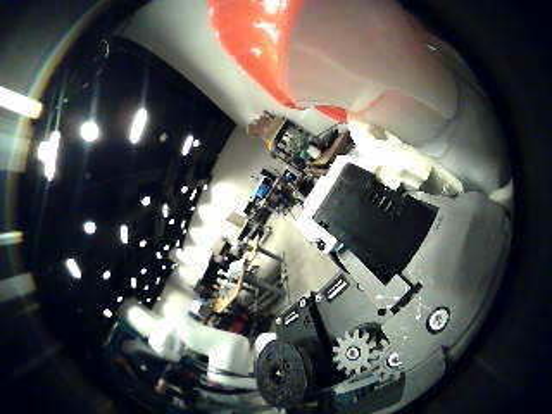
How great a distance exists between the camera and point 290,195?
14.816 feet

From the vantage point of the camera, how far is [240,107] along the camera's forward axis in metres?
2.495

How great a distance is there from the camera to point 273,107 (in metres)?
1.652

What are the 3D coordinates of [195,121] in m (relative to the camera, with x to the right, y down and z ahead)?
(-2.528, -2.683, 3.337)

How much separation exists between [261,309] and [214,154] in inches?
247.08

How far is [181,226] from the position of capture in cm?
589.7

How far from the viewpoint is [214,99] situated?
2798 millimetres

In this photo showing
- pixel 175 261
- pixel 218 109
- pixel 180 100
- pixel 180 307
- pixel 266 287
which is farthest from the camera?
pixel 175 261

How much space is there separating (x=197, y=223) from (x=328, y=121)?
720.4cm

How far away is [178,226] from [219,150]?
4.355 meters

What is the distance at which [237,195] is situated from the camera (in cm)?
605.0

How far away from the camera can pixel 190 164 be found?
441.2 cm

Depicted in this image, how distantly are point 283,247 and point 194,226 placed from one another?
5.687m

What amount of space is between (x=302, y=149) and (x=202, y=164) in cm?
532.9

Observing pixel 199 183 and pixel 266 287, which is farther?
pixel 199 183

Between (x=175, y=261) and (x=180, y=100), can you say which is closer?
(x=180, y=100)

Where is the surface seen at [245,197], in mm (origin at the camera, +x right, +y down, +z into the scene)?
(-1326, -334, 6005)

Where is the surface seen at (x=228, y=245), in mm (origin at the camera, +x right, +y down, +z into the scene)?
(-2145, 1939, 5786)

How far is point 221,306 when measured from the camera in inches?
60.46

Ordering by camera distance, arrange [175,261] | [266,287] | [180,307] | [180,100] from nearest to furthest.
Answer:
[266,287] < [180,100] < [180,307] < [175,261]

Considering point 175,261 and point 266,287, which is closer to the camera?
point 266,287

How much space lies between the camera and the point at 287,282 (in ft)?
6.592

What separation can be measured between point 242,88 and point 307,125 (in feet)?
3.656
